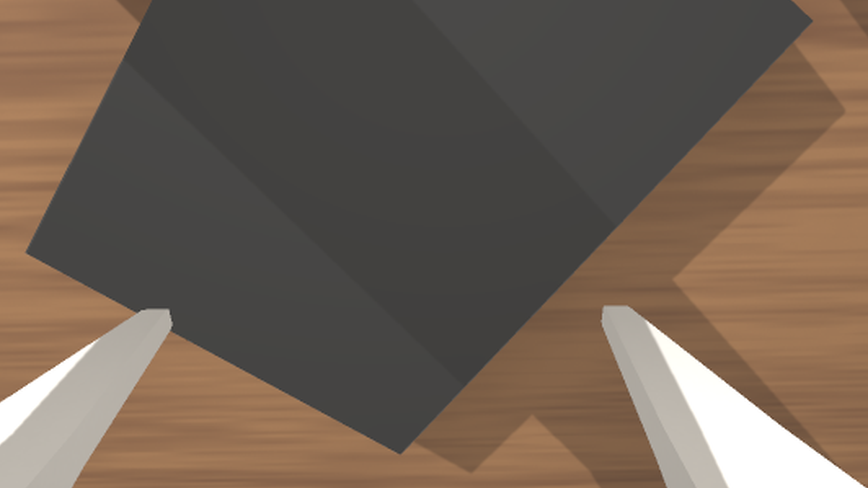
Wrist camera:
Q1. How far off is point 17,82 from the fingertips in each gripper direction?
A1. Left: 131 millimetres, then up: 24 millimetres, then forward: 102 millimetres.

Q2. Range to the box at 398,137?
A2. 182 millimetres.

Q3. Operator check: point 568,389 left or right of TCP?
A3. Right.

